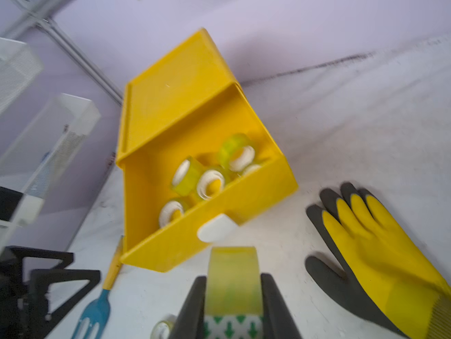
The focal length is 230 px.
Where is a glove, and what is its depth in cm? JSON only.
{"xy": [407, 290], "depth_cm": 24.8}
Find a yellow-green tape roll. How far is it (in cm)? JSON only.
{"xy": [236, 155], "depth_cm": 26.6}
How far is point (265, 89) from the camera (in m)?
0.595
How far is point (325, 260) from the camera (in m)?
0.329
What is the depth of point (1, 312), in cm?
22.6
